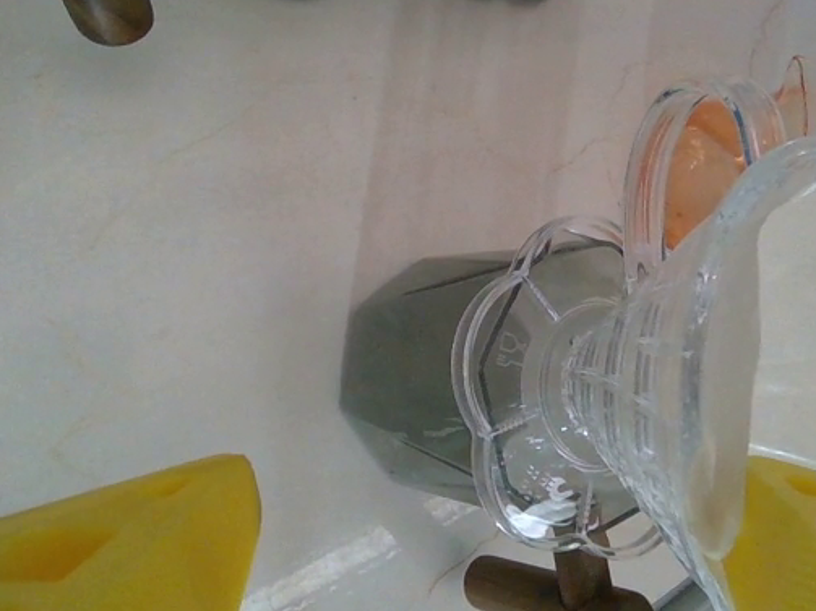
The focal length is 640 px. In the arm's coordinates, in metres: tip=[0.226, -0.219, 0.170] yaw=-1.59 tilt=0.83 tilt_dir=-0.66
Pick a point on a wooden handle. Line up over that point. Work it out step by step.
Wooden handle: at (558, 608)
Going straight down, the gripper lands at: (246, 423)
Offset right in the picture: about 0.084 m
Offset up in the picture: about -0.057 m
Picture right, in the arm's axes = (cos(yaw), sin(yaw)) = (cos(-1.59), sin(-1.59)) = (-0.019, -1.000)
Picture up, in the arm's axes = (-sin(yaw), cos(yaw)) = (1.000, -0.019)
Move = offset right * picture right + offset up * picture up = 0.084 * (-0.019, -1.000) + (-0.057) * (1.000, -0.019) = (-0.059, -0.083) m
Target = tip + move = (0.226, -0.219) + (-0.059, -0.083) = (0.167, -0.302) m
Distance to move = sqrt((-0.059)^2 + (-0.083)^2) = 0.102 m
Lined up to begin with (within 0.02 m)? 0.102 >= 0.02, so no
